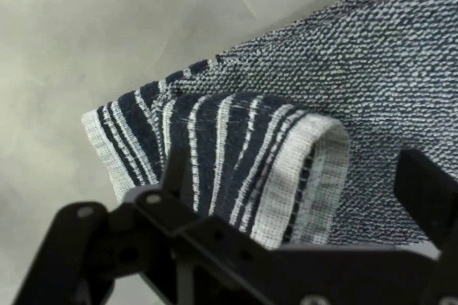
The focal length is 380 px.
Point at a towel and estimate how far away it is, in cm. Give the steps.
Position in the image: (413, 67)
Edge pixels: (314, 13), (407, 243)
Span in pixels = sqrt((407 - 314)^2 + (243 - 13)^2) = 248 px
Real span ≈ 16.6 cm
Depth = focal length * real span / span in pixels = 380 * 16.6 / 248 = 25.4 cm
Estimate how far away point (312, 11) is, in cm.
25.1
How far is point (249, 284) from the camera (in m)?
0.075
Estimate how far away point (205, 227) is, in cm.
9.5
